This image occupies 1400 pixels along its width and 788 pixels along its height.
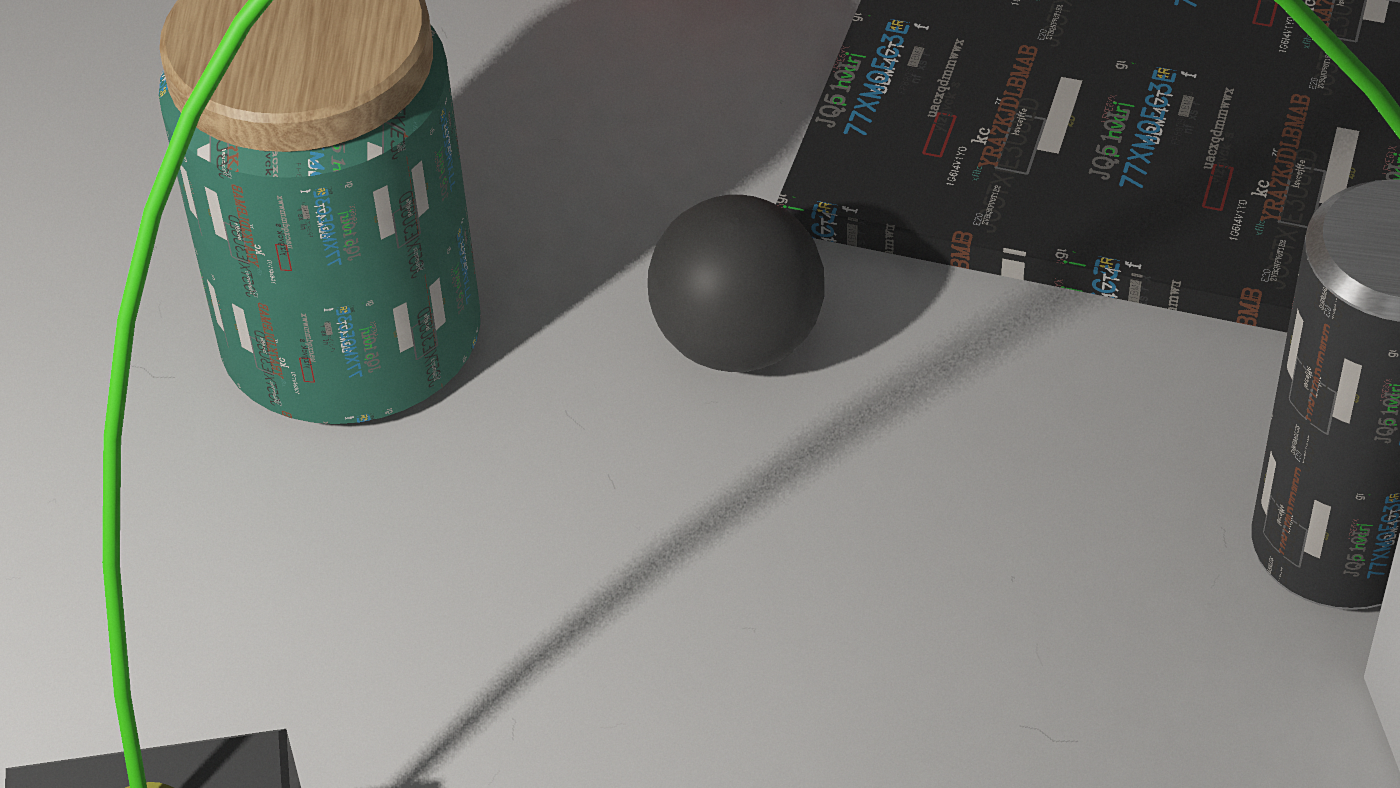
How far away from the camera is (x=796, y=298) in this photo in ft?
2.834

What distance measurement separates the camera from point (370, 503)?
2.841 ft

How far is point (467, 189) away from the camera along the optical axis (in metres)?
0.958

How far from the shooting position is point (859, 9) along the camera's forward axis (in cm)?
99.5

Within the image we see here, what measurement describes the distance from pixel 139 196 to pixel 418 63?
19.4 cm

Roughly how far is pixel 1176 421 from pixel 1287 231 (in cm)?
8.4

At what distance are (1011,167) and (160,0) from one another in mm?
327

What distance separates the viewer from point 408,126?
80.9cm

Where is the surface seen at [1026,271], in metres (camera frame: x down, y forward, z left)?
(-0.041, 0.917, -0.108)

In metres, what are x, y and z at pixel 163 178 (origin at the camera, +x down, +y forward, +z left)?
(-0.051, 0.656, 0.127)

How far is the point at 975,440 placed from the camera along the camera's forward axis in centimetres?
87.5

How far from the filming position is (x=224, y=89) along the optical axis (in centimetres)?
79.5

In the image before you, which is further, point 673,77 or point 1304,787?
point 673,77

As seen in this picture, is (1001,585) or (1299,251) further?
(1299,251)

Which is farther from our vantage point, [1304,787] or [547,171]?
[547,171]

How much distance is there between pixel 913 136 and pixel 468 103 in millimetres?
161

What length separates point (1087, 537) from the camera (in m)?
0.848

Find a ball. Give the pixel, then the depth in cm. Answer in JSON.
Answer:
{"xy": [736, 283], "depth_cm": 85.6}
